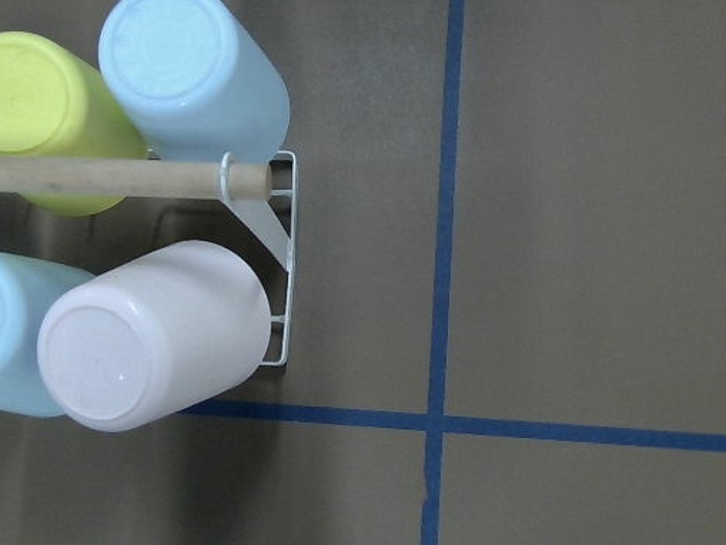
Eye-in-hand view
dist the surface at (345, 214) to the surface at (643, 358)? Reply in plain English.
Around 19.7 cm, point to point.
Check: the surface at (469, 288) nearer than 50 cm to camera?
yes
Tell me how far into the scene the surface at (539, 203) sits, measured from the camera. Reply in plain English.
About 41.0 cm from the camera.
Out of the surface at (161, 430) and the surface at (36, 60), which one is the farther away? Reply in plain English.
The farther one is the surface at (161, 430).
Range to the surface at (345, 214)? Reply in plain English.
Roughly 41.1 cm.
